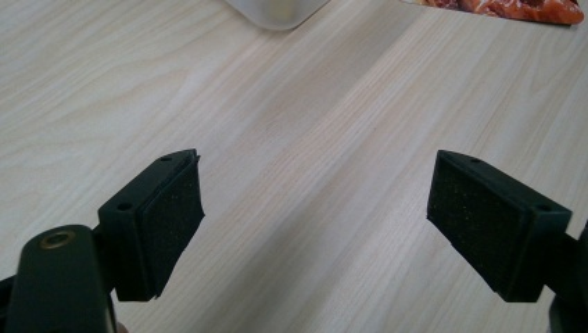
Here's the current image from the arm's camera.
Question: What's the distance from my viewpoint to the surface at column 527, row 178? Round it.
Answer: 7 inches

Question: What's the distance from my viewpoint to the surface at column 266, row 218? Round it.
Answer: 6 inches

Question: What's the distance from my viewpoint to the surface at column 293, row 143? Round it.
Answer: 7 inches

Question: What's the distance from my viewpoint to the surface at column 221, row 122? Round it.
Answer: 7 inches

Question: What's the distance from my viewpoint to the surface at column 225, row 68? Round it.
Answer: 7 inches

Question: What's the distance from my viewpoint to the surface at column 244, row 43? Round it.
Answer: 7 inches

